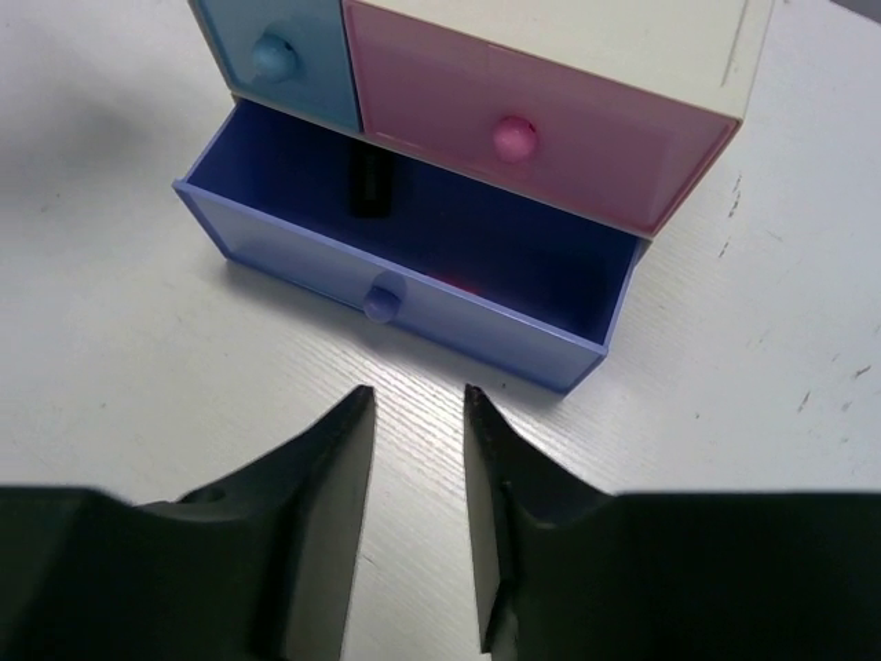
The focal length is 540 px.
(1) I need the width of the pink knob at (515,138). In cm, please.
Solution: 1.8 cm.
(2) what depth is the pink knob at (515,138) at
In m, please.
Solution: 0.220 m.
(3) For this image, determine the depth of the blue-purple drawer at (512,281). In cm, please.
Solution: 33.2 cm.
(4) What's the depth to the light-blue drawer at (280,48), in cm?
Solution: 23.3 cm.
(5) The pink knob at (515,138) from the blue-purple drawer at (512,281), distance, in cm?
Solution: 12.2 cm.
